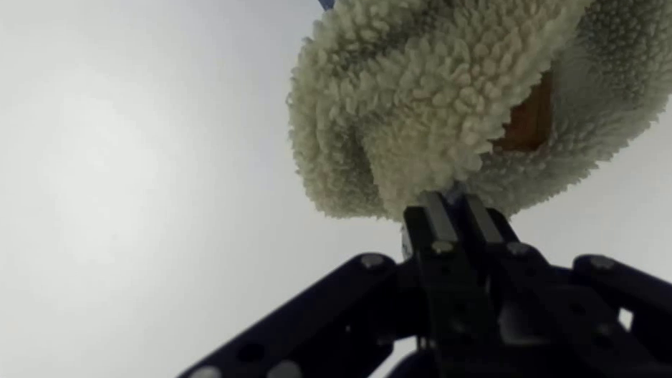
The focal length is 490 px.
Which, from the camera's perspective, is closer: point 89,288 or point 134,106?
point 134,106

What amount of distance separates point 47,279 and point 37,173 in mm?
140

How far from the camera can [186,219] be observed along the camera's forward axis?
0.482 metres

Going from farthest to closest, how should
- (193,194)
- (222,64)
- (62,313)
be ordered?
(62,313)
(193,194)
(222,64)

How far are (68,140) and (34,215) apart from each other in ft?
0.360

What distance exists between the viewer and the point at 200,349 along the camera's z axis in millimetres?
574

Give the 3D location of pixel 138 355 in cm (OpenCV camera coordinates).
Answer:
(-23.2, 19.6, 60.0)

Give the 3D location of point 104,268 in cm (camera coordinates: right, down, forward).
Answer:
(-24.4, 8.4, 53.5)

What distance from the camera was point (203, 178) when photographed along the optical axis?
0.454 metres

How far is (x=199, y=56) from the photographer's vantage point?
1.293 feet

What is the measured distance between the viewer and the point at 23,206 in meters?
0.510

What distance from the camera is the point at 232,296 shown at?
523 millimetres

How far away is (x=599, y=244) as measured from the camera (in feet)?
1.352

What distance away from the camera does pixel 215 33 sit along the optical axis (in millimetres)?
381

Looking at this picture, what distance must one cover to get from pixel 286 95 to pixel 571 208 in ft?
0.831

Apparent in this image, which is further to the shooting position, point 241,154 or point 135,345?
point 135,345

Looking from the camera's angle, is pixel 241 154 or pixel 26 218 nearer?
pixel 241 154

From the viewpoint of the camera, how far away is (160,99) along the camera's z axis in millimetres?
420

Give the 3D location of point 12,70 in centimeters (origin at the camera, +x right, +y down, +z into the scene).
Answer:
(-27.8, -10.3, 43.0)

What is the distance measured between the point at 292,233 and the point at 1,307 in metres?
0.385

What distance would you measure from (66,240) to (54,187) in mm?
65

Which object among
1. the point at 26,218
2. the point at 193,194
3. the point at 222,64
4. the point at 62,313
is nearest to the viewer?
the point at 222,64

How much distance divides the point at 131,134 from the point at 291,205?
156 mm
